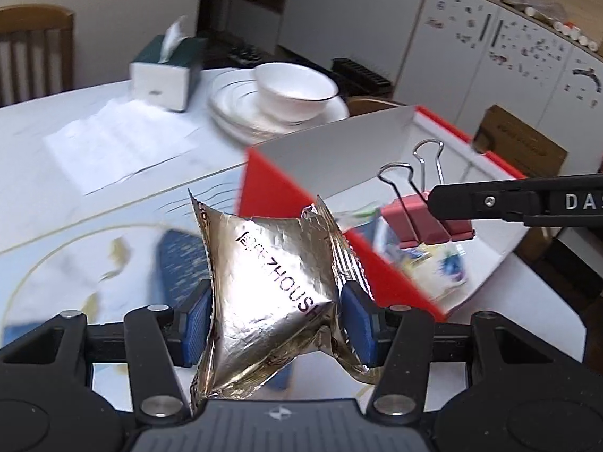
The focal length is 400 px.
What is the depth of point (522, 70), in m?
1.579
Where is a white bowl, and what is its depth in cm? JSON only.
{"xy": [281, 99], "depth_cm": 48.8}
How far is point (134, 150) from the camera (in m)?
0.478
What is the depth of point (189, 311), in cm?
11.1
